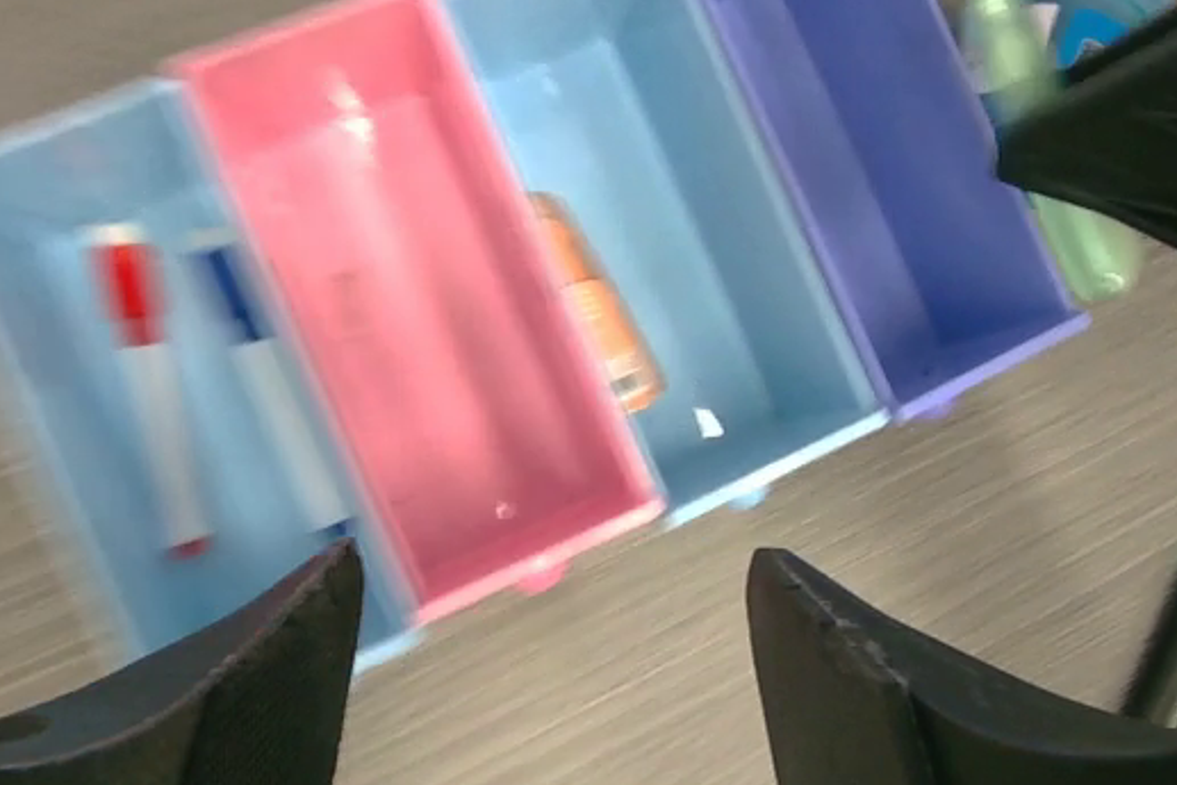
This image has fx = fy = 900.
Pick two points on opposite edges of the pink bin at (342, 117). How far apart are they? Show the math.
True span: about 18.0 cm
Opposite edges: (297, 17), (552, 581)
Span in the image = sqrt((552 - 297)^2 + (581 - 17)^2) = 619 px
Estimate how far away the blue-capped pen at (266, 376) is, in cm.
30.1
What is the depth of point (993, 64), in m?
0.214
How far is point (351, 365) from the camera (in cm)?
31.4
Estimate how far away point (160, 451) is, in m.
0.297
